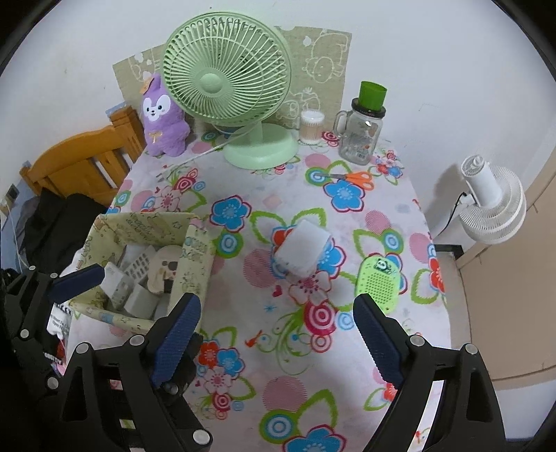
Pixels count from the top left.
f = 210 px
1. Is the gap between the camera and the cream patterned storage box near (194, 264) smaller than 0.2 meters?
No.
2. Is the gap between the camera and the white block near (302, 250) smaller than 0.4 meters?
Yes.
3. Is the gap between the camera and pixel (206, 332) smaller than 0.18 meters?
No.
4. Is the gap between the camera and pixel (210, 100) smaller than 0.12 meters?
No.
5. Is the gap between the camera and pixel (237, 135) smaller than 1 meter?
Yes.
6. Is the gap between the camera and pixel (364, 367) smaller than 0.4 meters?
Yes.
